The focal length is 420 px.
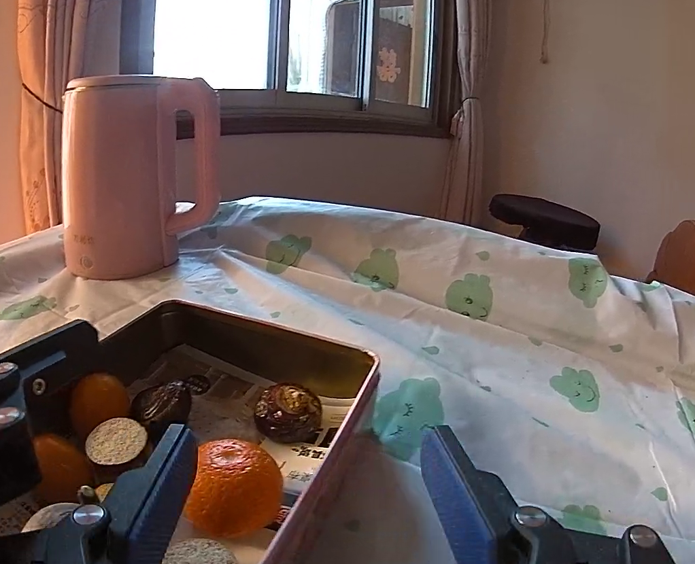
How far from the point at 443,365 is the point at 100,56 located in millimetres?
1067

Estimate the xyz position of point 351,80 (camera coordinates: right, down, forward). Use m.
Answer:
(0.037, -0.918, 1.744)

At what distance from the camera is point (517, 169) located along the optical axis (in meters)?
2.323

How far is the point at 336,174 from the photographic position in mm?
1661

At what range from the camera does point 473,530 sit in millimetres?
73

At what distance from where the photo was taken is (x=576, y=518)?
17.0 centimetres

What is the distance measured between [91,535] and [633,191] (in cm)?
254.1

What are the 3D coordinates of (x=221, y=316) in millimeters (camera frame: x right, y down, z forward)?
(-78, 21, 252)

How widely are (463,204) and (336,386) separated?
86.30 inches

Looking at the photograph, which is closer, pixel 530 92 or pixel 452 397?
pixel 452 397

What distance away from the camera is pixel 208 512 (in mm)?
137

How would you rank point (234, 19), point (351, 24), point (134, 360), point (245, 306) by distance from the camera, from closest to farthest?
point (134, 360)
point (245, 306)
point (234, 19)
point (351, 24)

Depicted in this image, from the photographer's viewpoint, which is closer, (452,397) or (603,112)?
(452,397)

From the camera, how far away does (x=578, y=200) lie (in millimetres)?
2133

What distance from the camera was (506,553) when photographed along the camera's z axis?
6.5 centimetres

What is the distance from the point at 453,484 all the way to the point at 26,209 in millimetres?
1083

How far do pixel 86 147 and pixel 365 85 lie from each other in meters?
1.626

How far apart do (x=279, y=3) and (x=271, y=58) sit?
22.6 centimetres

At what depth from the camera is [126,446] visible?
6.19 inches

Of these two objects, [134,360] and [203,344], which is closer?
[134,360]

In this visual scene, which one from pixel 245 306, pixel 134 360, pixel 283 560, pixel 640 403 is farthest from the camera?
pixel 245 306

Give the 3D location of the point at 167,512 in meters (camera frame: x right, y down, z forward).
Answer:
(-0.040, 0.051, 0.077)

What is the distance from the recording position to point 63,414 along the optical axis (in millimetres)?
181
